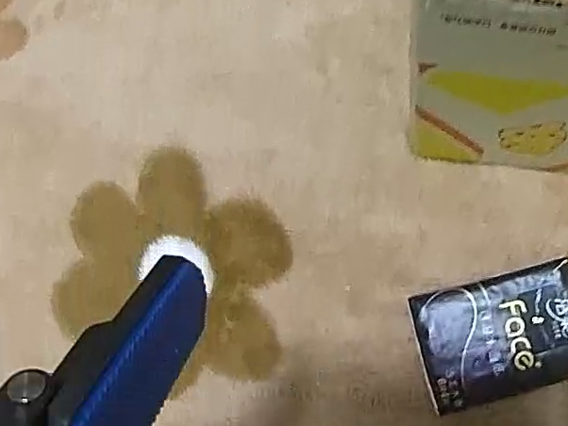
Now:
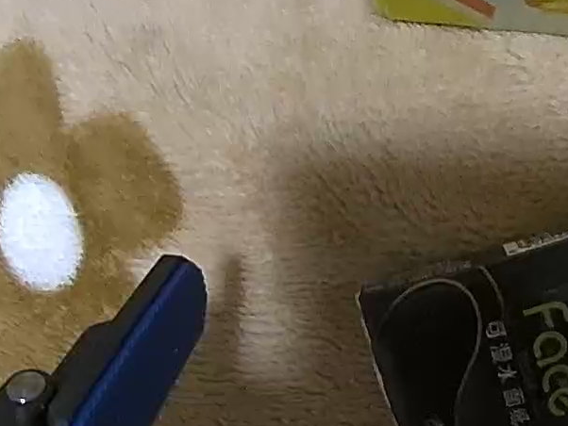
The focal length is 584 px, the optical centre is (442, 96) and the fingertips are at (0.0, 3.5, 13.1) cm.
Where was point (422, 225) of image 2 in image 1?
[442, 268]
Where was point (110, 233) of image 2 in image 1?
[237, 274]
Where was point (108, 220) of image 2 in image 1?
[236, 265]
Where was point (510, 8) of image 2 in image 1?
[492, 150]
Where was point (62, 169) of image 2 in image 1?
[202, 233]
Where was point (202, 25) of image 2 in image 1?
[305, 150]
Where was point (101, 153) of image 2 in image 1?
[234, 223]
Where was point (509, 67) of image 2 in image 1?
[492, 184]
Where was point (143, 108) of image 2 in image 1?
[269, 197]
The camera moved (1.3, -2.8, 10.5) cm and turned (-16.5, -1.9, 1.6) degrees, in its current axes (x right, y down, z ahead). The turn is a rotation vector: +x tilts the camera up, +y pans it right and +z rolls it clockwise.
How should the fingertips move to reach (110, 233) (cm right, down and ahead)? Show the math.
Same point in image 1: (237, 274)
Lens distortion: too large to triangulate
Depth by eye ~ 13.6 cm
Right of the camera ~ -9.0 cm
Down from the camera ~ 3.7 cm
Offset = (right, down, depth) - fingertips = (-9.0, 3.7, 13.6) - (0.0, 3.5, 13.1) = (-9.0, 0.2, 0.5) cm
Between the fingers? no
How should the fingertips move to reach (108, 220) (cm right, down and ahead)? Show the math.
Same point in image 1: (236, 265)
Lens distortion: too large to triangulate
Depth by eye ~ 13.7 cm
Right of the camera ~ -9.1 cm
Down from the camera ~ 3.4 cm
Offset = (right, down, depth) - fingertips = (-9.1, 3.4, 13.7) - (0.0, 3.5, 13.1) = (-9.1, -0.1, 0.6) cm
Between the fingers? no
